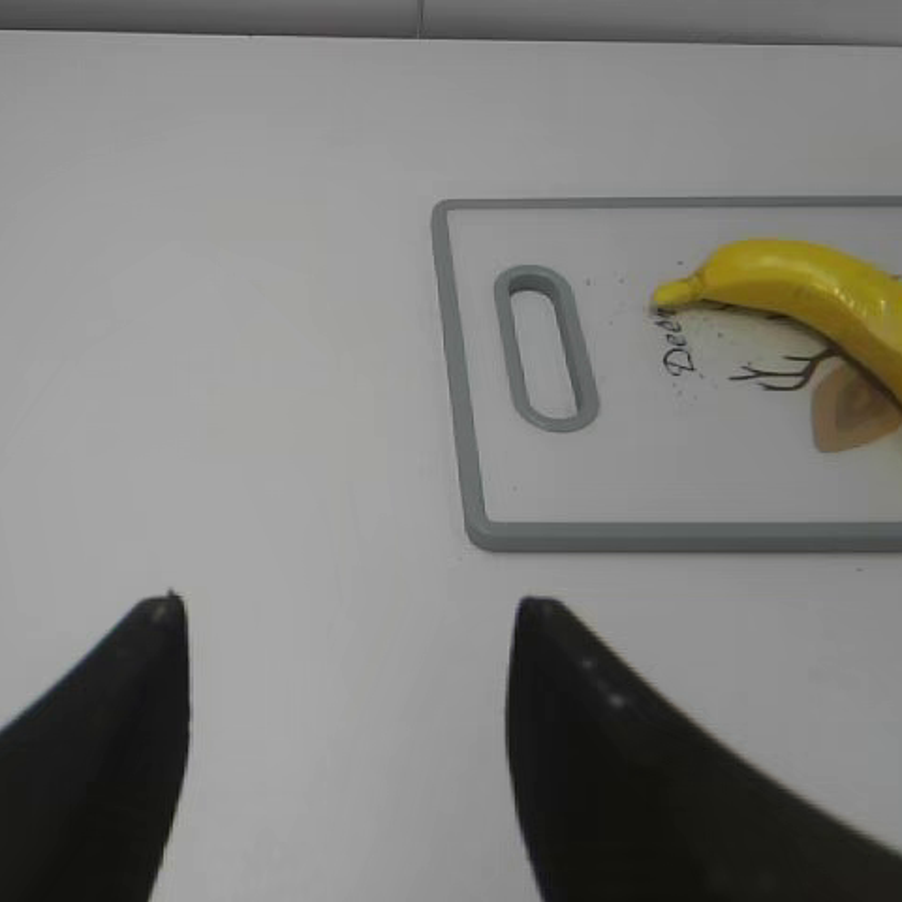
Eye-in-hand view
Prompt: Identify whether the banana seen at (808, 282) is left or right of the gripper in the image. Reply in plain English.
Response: The lateral correction needed for the banana seen at (808, 282) is to the right.

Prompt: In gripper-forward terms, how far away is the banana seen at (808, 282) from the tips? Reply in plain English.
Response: Counting only the direction the gripper points, the banana seen at (808, 282) is ahead of the jaw tips by 33.8 cm.

